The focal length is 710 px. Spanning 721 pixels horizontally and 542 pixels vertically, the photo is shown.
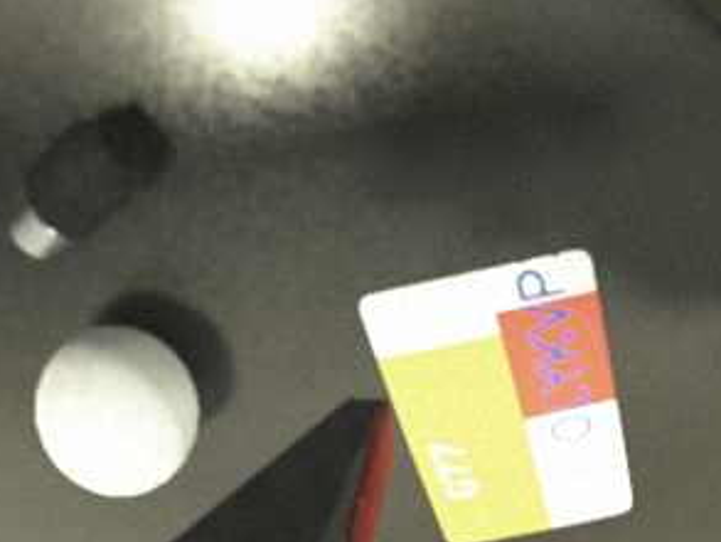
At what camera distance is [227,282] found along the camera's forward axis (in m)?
0.17

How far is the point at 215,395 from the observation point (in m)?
0.18

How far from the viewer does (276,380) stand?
179 mm

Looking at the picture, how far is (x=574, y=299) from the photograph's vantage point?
0.16 m

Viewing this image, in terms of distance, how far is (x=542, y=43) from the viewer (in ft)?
0.44

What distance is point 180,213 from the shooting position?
16.1cm

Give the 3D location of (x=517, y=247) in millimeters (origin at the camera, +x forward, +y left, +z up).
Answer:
(155, -35, 5)

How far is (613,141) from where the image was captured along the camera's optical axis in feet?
0.46

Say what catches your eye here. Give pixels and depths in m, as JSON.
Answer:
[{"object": "card", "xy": [505, 395], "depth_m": 0.172}, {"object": "ball", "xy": [116, 410], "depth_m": 0.146}, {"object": "plug", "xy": [77, 186], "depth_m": 0.137}]

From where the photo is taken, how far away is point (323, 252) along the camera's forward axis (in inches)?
6.34
